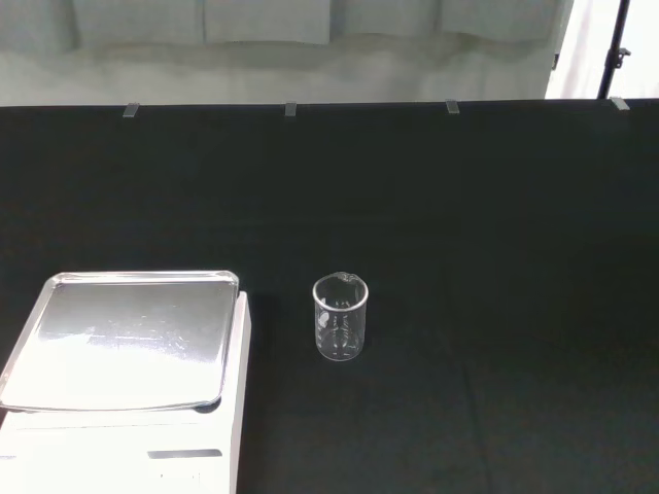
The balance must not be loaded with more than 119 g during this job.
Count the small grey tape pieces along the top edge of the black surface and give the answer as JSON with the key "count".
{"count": 4}

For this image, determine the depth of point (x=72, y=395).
Point (x=72, y=395) appears at a camera distance of 51.6cm.

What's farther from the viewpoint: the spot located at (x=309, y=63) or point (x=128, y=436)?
In terms of distance to the camera, between the spot located at (x=309, y=63) and point (x=128, y=436) the larger belongs to the spot located at (x=309, y=63).

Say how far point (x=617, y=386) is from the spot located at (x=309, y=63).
Point (x=617, y=386) and the spot located at (x=309, y=63) are 73.6cm apart.

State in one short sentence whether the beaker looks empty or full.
The beaker looks empty.

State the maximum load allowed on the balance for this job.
119 g

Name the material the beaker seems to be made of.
Clear glass

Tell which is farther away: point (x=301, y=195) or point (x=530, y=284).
Looking at point (x=301, y=195) and point (x=530, y=284), the one further back is point (x=301, y=195).

